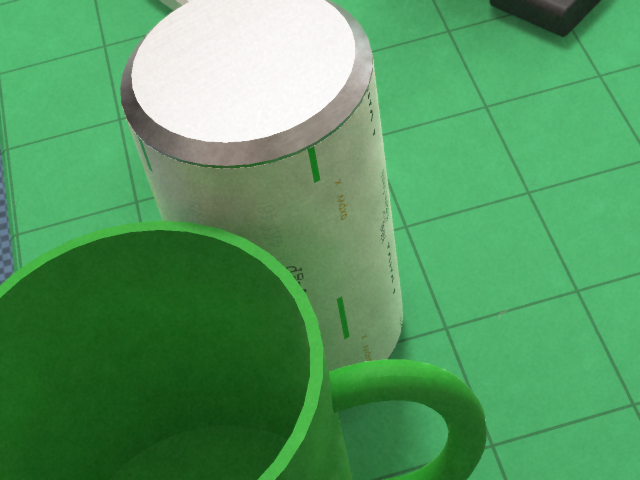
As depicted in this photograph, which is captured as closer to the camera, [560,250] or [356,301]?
[356,301]

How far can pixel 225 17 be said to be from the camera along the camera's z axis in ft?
1.03

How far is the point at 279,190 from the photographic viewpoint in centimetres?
29.5

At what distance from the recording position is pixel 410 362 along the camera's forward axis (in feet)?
0.92

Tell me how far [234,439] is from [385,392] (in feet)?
0.34

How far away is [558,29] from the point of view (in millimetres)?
464

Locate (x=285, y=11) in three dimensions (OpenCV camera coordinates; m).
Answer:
(-0.009, -0.060, 0.313)

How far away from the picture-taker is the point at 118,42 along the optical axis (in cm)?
50.0

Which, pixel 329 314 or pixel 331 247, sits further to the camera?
pixel 329 314

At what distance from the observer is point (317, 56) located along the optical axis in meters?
0.30

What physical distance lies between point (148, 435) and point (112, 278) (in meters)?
0.08

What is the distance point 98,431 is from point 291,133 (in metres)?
0.12

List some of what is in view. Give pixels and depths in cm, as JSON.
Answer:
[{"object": "can", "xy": [276, 151], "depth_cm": 28.6}]

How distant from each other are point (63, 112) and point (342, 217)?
202 millimetres

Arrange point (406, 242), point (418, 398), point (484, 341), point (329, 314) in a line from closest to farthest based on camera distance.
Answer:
point (418, 398)
point (329, 314)
point (484, 341)
point (406, 242)

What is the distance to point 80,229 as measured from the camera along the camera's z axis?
0.44m

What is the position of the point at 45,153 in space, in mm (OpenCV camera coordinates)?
(-108, -34, 464)

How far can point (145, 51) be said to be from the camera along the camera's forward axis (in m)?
0.31
